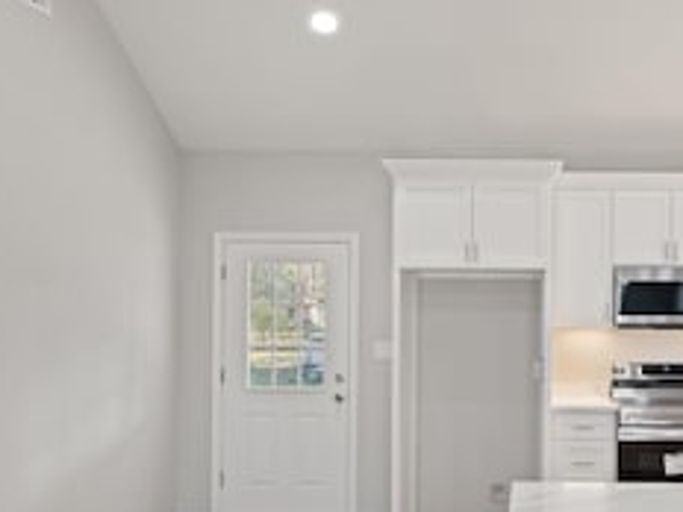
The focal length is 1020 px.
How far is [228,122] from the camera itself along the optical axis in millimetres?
6926

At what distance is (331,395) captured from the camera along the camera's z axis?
6.92 m

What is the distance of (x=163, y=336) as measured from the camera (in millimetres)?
6878

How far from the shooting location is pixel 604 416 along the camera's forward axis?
19.1 ft

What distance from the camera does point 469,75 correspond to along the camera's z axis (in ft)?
20.5

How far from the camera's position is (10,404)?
196 inches

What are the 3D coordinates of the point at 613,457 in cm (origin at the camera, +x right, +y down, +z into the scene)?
(159, 118, 578)

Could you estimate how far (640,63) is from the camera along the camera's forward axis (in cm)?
595

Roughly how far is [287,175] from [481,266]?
1585 millimetres

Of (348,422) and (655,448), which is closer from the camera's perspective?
(655,448)

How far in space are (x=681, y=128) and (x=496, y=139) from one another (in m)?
1.21

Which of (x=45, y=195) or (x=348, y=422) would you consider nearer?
(x=45, y=195)

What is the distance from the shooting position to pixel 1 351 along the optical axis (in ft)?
16.1

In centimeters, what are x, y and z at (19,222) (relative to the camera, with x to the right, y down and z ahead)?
(-145, -14, 511)

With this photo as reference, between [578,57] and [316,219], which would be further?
[316,219]

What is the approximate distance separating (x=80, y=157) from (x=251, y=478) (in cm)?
247

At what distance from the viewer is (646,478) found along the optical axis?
18.4ft

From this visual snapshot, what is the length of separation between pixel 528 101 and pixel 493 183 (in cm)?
59

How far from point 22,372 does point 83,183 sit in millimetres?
1159

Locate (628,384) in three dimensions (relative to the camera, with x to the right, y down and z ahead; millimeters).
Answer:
(1793, 800, 6183)

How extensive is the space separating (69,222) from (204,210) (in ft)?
5.53
